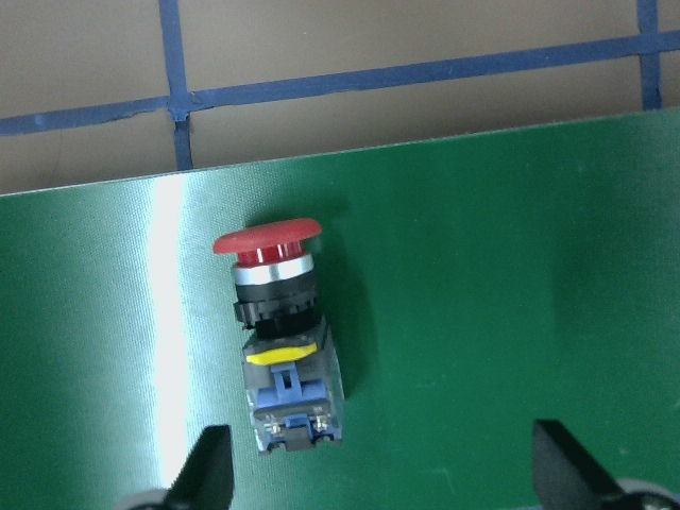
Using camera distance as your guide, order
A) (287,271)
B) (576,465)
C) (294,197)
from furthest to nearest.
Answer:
1. (294,197)
2. (287,271)
3. (576,465)

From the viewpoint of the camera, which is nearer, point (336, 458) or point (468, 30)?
point (336, 458)

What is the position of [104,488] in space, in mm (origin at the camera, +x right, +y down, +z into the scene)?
(-100, 99, 208)

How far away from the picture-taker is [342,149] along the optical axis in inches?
10.23

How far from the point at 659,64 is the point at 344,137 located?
0.16 metres

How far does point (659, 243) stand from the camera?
0.19 meters

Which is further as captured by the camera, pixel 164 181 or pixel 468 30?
pixel 468 30

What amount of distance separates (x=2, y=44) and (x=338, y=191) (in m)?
0.21

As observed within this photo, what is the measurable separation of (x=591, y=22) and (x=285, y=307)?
0.21 m

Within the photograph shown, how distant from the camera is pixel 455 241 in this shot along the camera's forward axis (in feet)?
0.64

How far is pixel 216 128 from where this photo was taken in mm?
262

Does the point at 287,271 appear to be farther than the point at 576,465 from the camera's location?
Yes

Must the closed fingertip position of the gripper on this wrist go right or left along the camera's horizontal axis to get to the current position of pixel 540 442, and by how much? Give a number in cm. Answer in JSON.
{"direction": "right", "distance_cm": 4.4}

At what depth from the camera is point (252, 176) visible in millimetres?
195

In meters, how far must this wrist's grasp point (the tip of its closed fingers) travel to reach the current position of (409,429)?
0.04

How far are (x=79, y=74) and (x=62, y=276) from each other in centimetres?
12.4

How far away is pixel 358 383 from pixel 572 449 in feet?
0.30

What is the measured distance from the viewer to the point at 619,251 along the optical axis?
19.1cm

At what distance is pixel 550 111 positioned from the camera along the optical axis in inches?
9.94

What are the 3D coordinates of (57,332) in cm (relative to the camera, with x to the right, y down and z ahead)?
(-11.7, 3.2, 20.3)

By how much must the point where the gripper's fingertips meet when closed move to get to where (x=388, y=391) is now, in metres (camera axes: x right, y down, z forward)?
(0.007, -0.003, 0.039)

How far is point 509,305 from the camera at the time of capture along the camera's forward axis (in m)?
0.20

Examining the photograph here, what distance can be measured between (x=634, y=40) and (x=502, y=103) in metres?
0.07

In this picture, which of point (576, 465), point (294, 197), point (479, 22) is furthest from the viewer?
point (479, 22)

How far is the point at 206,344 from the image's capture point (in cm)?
20.3

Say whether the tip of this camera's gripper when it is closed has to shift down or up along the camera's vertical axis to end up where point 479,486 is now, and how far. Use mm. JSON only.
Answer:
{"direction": "down", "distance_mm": 35}

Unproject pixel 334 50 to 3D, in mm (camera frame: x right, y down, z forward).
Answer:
(-4, -105, 255)
